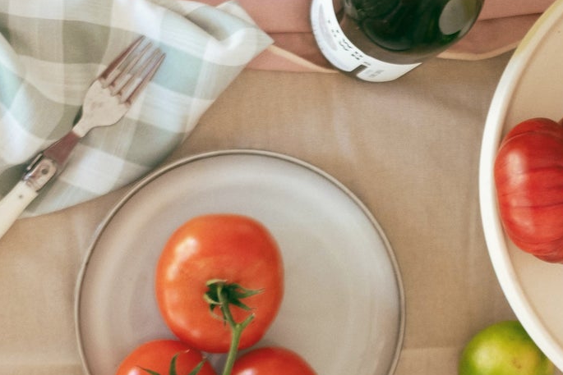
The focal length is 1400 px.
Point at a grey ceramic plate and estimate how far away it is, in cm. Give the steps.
Location: (308, 316)
Edge pixels: (98, 230), (400, 340)
Size in the image = sqrt((400 - 98)**2 + (340 - 230)**2) = 321 px
Physical size ~ 19.4 cm
Distance from the camera = focal length * physical size / size in the image = 1400 * 19.4 / 321 = 84.6 cm
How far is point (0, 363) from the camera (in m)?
0.812
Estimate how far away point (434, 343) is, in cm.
87.7
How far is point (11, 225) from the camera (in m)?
0.812
